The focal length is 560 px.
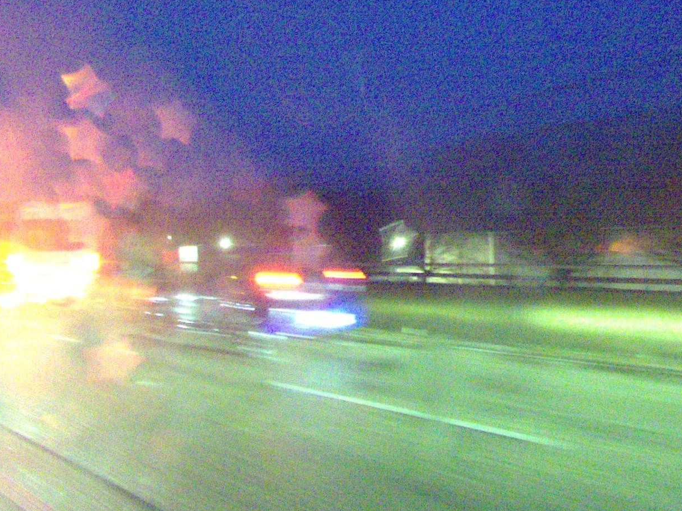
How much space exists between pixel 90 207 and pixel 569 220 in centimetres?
2924

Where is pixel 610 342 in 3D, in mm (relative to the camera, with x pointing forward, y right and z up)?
(7105, 3429, -1075)

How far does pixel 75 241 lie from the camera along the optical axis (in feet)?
44.3

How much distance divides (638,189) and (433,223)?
51.7 feet

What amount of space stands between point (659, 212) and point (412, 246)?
60.3ft

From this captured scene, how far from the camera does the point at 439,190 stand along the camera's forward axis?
41455 millimetres

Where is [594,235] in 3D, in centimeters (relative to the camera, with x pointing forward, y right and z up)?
(3416, 1557, 120)

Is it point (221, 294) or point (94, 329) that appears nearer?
point (221, 294)

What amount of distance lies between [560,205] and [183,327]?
2957cm

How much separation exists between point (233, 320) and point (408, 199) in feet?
121

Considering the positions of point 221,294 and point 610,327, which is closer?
point 610,327

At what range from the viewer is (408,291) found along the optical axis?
9.20 meters

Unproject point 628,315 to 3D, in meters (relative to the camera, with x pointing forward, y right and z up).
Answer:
(7.00, 3.60, -0.73)

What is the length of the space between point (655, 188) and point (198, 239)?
192ft

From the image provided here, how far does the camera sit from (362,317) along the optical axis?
7.64 metres

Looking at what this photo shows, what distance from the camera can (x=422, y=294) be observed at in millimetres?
8991

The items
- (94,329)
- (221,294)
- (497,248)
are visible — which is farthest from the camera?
(497,248)

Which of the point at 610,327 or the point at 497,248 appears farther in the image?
the point at 497,248

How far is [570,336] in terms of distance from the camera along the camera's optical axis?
7.41 m

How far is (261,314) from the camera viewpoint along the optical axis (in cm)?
739

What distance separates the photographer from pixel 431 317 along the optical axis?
8805 mm

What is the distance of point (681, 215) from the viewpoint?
103ft

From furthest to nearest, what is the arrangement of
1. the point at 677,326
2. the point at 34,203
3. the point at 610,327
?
the point at 34,203
the point at 610,327
the point at 677,326
